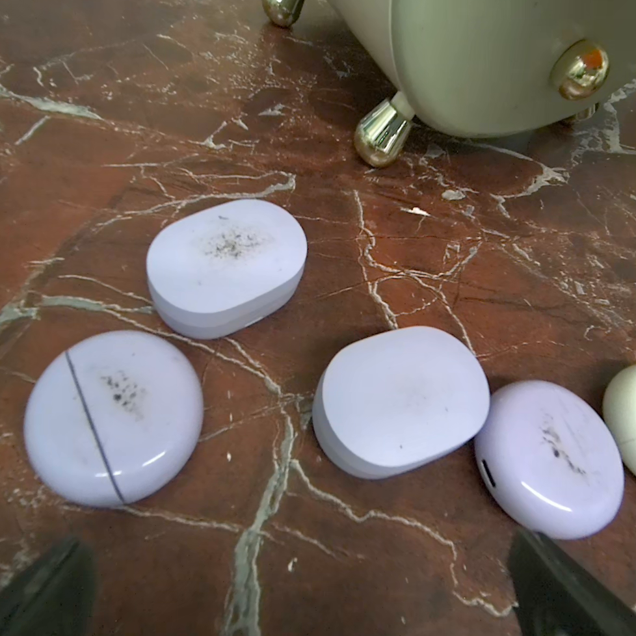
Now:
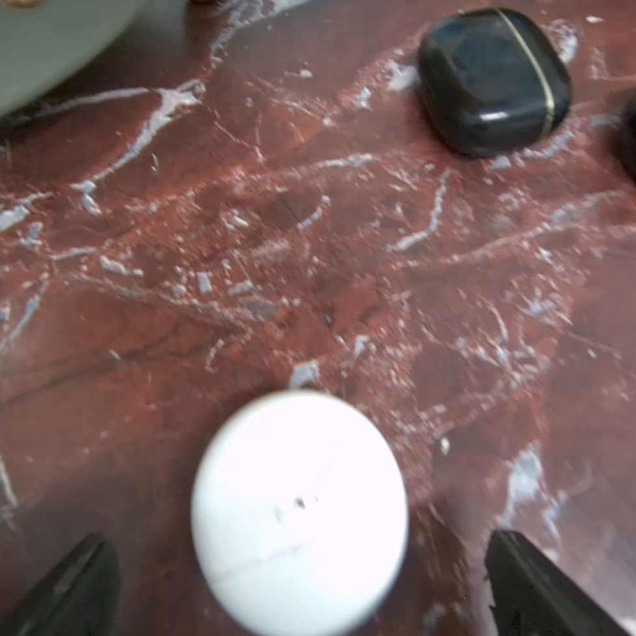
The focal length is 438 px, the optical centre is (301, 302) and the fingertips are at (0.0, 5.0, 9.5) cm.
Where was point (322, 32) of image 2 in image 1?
out of view
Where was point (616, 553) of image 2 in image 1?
out of view
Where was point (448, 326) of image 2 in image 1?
out of view
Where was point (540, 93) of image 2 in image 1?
out of view
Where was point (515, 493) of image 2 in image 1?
out of view
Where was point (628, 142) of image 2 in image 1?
out of view
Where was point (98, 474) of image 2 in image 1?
[524, 362]
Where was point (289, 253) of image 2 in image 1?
[630, 296]
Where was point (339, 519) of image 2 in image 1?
out of view
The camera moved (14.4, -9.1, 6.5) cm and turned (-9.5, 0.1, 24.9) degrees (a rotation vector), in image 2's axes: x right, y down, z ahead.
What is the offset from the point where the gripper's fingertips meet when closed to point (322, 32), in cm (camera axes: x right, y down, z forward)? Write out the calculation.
In image 1: out of view, so can't triangulate
Depth ≈ 18.5 cm
Right of the camera ≈ 0.9 cm
Down from the camera ≈ -10.7 cm
Offset = (right, down, depth) − fingertips = (0.9, -10.7, 18.5) − (0.0, 5.0, 9.5) = (0.9, -15.7, 9.0) cm
Would closing now pinch that exact spot? no
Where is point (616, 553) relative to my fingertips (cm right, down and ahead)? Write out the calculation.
In image 1: out of view, so can't triangulate
Depth ≈ 10.8 cm
Right of the camera ≈ 7.8 cm
Down from the camera ≈ 5.8 cm
Offset = (right, down, depth) − fingertips = (7.8, 5.8, 10.8) − (0.0, 5.0, 9.5) = (7.8, 0.8, 1.3) cm
Would closing now pinch that exact spot? no
